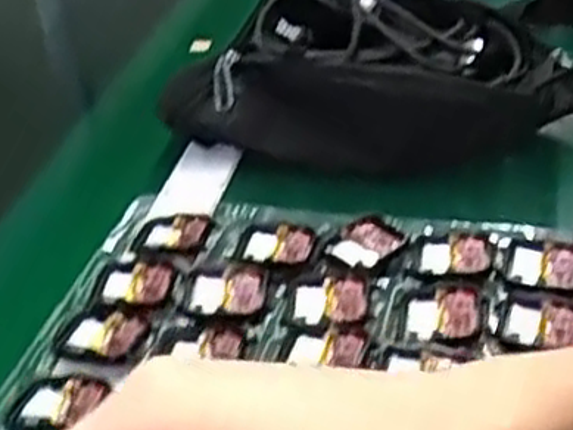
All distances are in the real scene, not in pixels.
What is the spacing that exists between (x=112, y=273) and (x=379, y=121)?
18.8cm

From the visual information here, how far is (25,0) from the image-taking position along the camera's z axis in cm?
148.0

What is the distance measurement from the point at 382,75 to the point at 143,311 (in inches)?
7.89

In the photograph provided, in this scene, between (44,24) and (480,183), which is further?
(44,24)

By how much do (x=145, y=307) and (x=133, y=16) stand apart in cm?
102.0

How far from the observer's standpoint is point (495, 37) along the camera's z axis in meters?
0.663

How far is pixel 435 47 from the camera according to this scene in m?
0.637

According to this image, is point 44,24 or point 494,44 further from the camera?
point 44,24

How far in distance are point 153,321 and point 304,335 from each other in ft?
0.262

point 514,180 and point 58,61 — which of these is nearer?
point 514,180

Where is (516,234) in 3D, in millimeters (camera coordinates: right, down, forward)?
(126, 11, 556)

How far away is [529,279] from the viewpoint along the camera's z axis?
1.744 feet

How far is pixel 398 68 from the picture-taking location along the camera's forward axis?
1.994ft

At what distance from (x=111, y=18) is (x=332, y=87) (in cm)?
94.5

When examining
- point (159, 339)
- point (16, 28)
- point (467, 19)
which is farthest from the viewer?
point (16, 28)

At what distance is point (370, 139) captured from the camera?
0.645 m

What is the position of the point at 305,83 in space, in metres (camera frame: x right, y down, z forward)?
(0.012, -0.081, 0.631)

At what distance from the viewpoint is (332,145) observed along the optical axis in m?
0.649

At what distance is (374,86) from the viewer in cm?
61.2

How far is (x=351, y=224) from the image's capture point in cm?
58.1

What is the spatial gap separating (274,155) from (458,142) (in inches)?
4.69

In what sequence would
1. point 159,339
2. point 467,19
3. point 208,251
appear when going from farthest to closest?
point 467,19 → point 208,251 → point 159,339

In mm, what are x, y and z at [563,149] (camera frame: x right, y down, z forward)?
(188, -45, 687)
